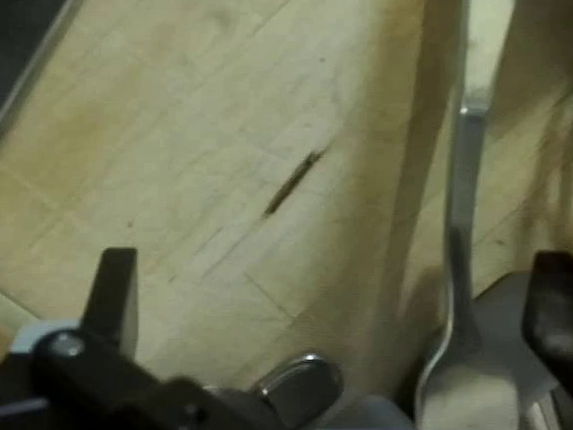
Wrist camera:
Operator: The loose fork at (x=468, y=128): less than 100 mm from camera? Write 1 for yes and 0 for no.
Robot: 0
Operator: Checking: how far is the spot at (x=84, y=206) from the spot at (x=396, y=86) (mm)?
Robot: It comes to 81 mm.
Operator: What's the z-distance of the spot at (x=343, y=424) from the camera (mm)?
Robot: Around 214 mm.
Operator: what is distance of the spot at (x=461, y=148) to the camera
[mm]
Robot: 197 mm from the camera.
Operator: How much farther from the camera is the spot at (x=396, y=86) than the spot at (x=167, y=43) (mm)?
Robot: That's about 26 mm.
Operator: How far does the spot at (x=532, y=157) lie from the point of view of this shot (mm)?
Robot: I'd say 207 mm.
